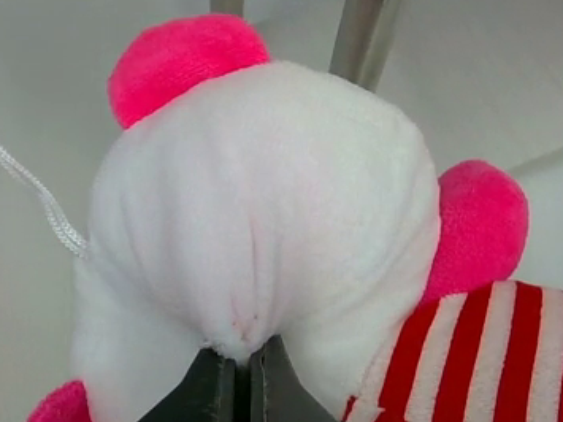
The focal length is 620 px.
**How far from the camera would you say the spot at pixel x=390, y=18 is?
a) 258 millimetres b) 434 millimetres c) 153 millimetres**
a)

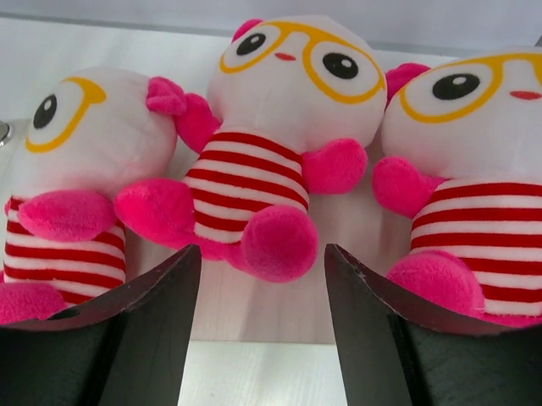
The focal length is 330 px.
**How far from the camera would you say the spot at pixel x=182, y=255 is?
a) 37 millimetres b) 124 millimetres c) 227 millimetres d) 67 millimetres**
b)

